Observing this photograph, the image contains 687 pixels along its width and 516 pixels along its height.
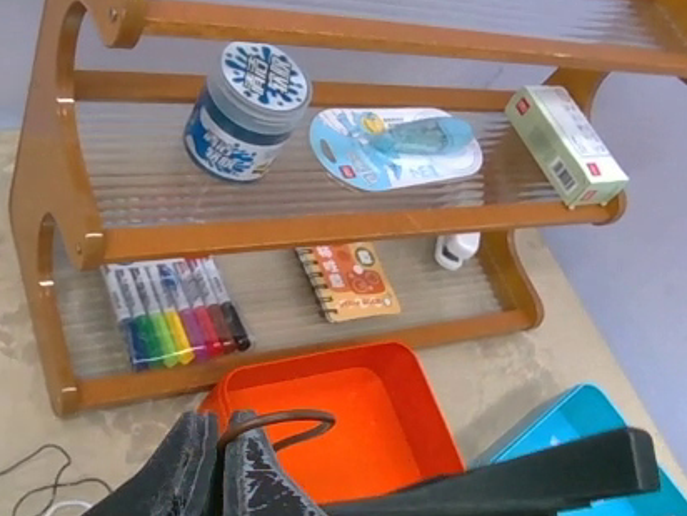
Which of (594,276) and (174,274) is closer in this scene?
(174,274)

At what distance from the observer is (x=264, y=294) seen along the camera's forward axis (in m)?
0.636

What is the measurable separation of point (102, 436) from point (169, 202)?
0.186 metres

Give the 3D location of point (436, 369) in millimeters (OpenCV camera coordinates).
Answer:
(86, 108, 696)

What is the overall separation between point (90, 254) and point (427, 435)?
0.336 m

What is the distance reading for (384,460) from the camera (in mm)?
609

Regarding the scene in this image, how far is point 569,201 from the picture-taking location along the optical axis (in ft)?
2.117

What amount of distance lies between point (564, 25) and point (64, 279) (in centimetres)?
42.1

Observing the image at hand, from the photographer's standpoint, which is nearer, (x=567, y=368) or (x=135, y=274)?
(x=135, y=274)

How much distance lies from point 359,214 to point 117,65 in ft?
0.663

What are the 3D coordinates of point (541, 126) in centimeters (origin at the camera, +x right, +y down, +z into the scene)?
(17.0, -11.4, 66.1)

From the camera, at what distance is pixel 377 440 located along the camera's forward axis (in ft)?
2.026

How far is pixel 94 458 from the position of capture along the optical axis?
0.493 metres

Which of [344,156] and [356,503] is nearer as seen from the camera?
[356,503]

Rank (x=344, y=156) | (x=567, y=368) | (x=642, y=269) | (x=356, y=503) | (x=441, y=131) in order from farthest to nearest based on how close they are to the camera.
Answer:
(x=642, y=269)
(x=567, y=368)
(x=441, y=131)
(x=344, y=156)
(x=356, y=503)

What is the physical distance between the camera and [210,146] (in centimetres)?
46.2

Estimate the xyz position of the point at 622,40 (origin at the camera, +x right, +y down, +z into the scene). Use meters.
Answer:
(0.208, -0.163, 0.579)

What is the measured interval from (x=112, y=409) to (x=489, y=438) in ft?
1.164

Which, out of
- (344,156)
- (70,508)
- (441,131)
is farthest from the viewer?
(441,131)

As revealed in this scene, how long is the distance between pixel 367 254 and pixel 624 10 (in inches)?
11.36

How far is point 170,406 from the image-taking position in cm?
54.3

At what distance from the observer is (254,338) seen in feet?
1.883

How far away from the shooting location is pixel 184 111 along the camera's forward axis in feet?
1.642
